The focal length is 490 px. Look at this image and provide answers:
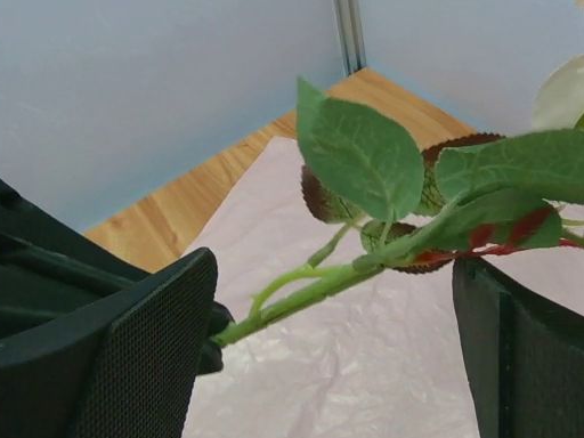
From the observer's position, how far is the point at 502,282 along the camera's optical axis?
10.9 centimetres

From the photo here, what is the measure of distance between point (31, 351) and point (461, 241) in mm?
91

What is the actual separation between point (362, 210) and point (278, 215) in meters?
0.572

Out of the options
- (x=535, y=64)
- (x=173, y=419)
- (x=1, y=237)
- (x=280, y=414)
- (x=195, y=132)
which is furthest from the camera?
(x=195, y=132)

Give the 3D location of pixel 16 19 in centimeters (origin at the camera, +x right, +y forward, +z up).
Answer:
(-31.8, 60.3, 23.3)

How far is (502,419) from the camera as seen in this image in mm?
98

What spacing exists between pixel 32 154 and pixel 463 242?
707 mm

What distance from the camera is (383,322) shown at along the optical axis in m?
0.552

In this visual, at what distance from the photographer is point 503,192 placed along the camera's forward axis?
109mm

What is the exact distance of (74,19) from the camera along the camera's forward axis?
633 millimetres

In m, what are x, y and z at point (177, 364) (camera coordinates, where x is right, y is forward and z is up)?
(-0.026, 0.121, -0.034)

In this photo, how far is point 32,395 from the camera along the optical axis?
2.75 inches

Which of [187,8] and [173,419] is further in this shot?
[187,8]

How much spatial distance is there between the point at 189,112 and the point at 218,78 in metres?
0.070

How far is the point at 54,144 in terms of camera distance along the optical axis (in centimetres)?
71.0

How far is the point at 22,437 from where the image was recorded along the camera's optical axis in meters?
0.069

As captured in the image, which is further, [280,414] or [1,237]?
[280,414]

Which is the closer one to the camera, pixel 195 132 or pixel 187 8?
pixel 187 8

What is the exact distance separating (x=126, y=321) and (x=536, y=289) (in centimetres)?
53.7

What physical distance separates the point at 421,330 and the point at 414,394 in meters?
0.071

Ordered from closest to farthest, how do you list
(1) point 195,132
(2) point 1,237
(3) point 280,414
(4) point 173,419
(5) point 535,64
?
(4) point 173,419 < (2) point 1,237 < (3) point 280,414 < (5) point 535,64 < (1) point 195,132

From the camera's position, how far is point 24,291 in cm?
15.3

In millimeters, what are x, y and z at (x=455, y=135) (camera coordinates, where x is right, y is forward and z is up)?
(250, 718, 127)
